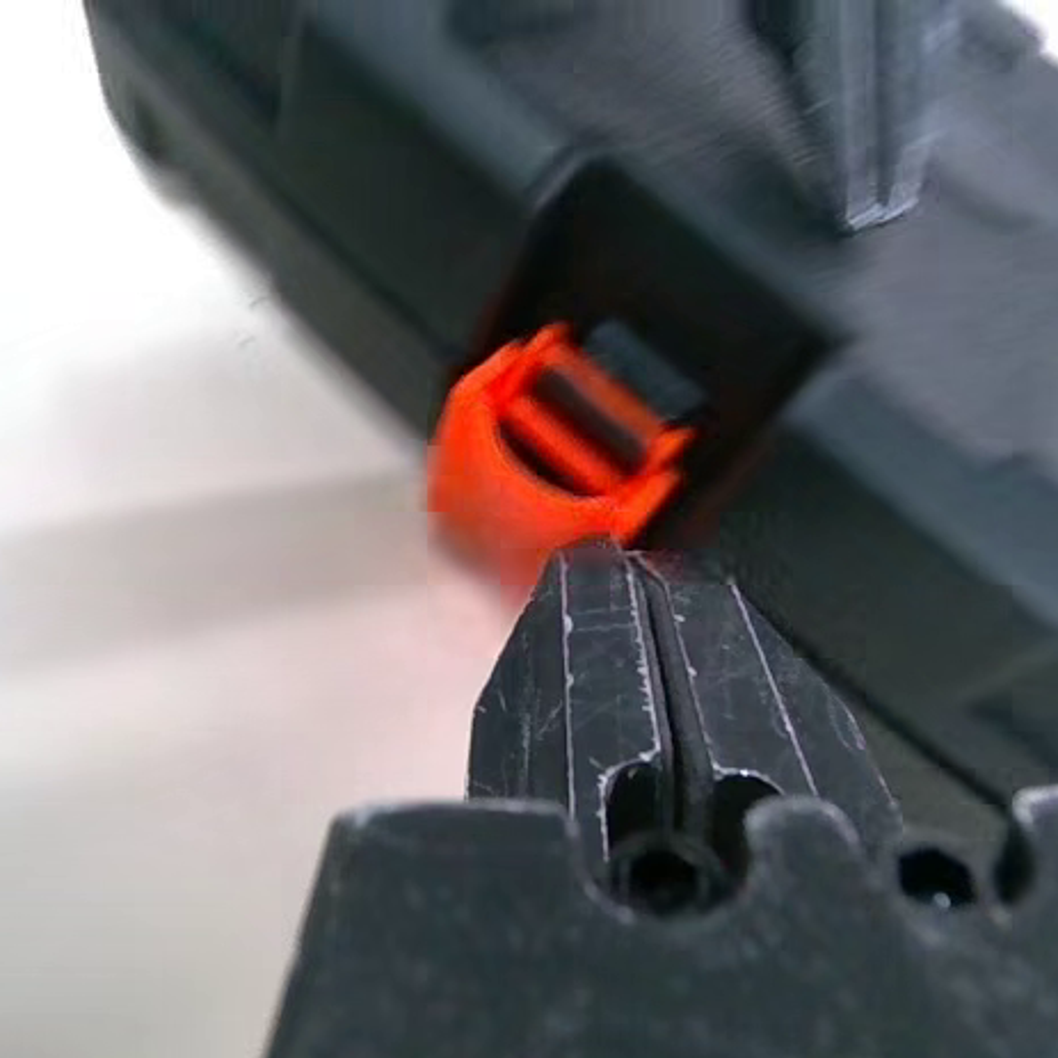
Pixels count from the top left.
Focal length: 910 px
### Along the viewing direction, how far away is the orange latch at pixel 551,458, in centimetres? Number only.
12.3

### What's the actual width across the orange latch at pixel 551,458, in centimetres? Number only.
3.1

